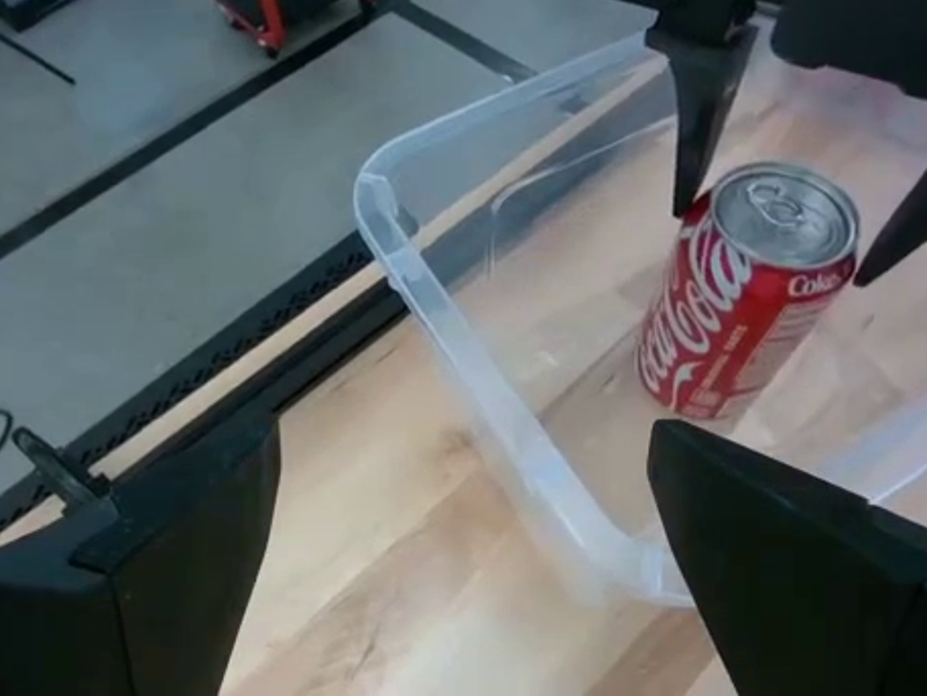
> What's the depth of the can in this frame, in centimetres? Roughly is fine.
24 centimeters
> Not the length, the width: how wide is the can, in centimetres? Roughly is fine.
6 centimeters
> Sanity check: how long is the can really, in centimetres? Roughly is fine.
13 centimeters
